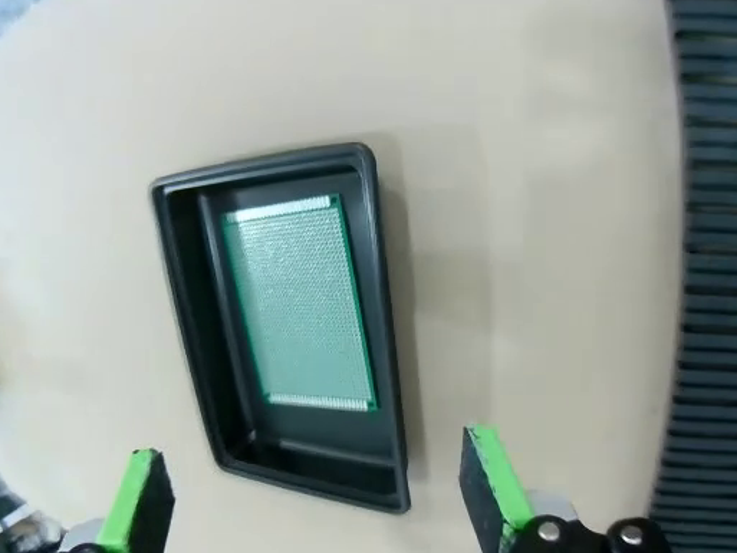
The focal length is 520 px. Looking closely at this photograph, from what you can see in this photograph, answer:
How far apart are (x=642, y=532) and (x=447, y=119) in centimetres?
18.4

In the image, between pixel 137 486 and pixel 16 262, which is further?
pixel 16 262

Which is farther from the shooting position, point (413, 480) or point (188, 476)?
point (188, 476)

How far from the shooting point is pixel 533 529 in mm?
88

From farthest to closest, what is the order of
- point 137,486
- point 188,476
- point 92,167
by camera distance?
point 188,476 → point 92,167 → point 137,486

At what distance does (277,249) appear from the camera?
11.08 inches

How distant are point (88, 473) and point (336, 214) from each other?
435mm

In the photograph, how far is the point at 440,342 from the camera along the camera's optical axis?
255 mm

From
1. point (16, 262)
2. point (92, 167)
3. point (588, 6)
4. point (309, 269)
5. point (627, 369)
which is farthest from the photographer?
point (16, 262)

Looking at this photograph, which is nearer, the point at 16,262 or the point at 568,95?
the point at 568,95

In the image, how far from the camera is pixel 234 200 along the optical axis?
0.940 feet

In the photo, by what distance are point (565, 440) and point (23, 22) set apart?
1.660 ft

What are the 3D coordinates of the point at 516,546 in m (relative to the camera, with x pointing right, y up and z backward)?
(0.028, -0.049, -0.085)

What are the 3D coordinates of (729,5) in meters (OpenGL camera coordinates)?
(0.134, 0.103, -0.142)

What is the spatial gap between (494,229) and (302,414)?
0.16 metres

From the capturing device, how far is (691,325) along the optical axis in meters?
0.18

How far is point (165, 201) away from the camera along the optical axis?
27.4 centimetres

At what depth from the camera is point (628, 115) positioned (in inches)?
7.47

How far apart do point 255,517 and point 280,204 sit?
244mm

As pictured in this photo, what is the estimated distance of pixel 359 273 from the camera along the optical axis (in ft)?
0.86

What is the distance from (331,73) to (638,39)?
14.3 centimetres

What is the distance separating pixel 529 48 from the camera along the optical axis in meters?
0.20

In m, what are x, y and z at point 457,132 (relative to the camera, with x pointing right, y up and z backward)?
(0.040, 0.064, -0.224)
